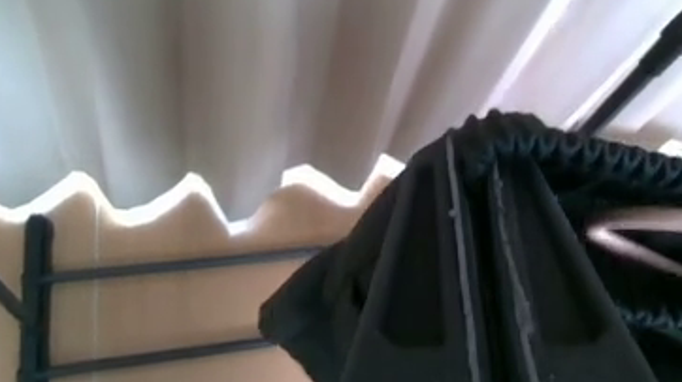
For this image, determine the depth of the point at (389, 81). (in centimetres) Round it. Maybe 104 centimetres.
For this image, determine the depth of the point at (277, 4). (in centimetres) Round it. Maybe 85 centimetres.
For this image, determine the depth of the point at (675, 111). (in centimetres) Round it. Maybe 125 centimetres.
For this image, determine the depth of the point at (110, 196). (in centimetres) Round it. Maybe 125 centimetres.
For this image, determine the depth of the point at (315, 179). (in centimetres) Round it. Maybe 136 centimetres.
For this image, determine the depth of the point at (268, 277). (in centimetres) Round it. Maybe 126 centimetres.
